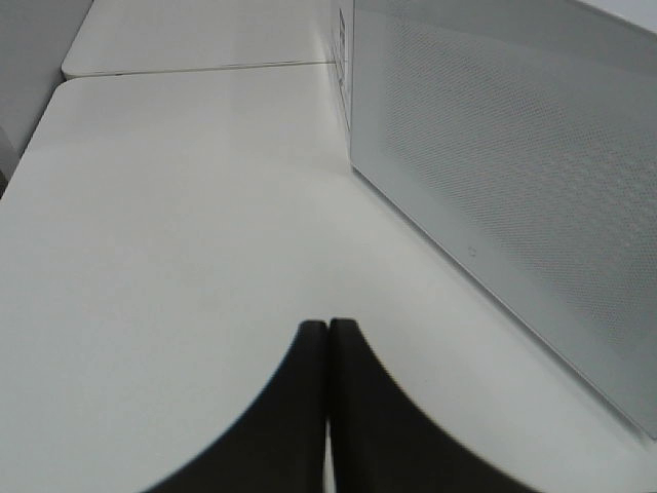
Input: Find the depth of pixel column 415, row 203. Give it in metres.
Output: Looks like 0.460 metres.
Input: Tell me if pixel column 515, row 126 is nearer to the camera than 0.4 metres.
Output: Yep
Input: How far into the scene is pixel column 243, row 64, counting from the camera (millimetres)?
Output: Close to 690 millimetres.
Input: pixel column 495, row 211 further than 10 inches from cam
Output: Yep
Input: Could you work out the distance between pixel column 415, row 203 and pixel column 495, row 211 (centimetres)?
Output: Around 10.0 centimetres, point to point.
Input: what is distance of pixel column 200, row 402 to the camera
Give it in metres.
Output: I'd estimate 0.367 metres.
